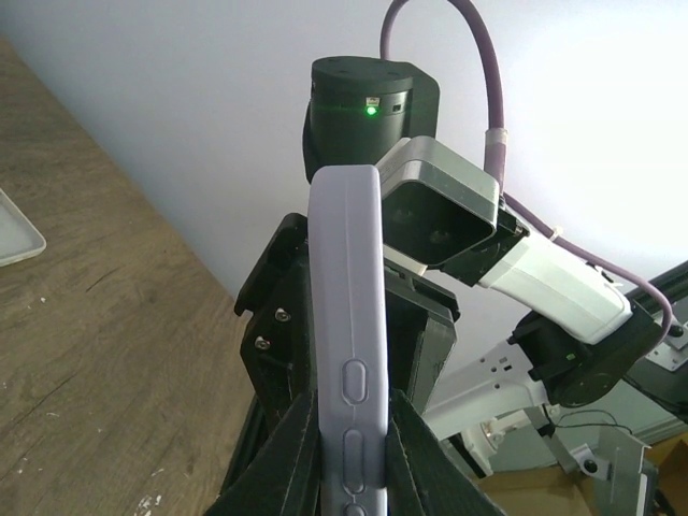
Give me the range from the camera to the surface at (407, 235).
approximately 6.7 in

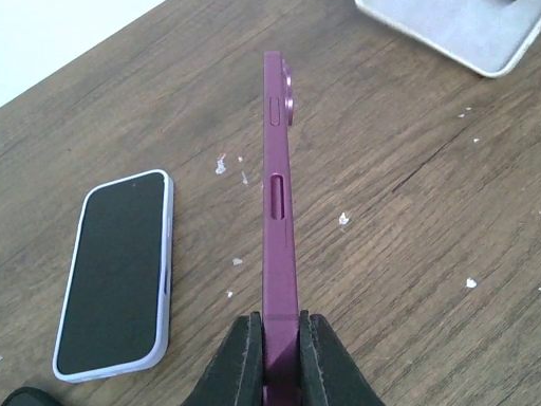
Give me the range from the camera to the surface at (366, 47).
approximately 14.3 in

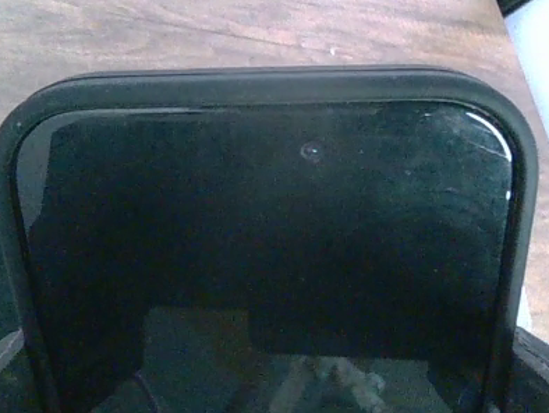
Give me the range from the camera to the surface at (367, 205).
approximately 3.1 in

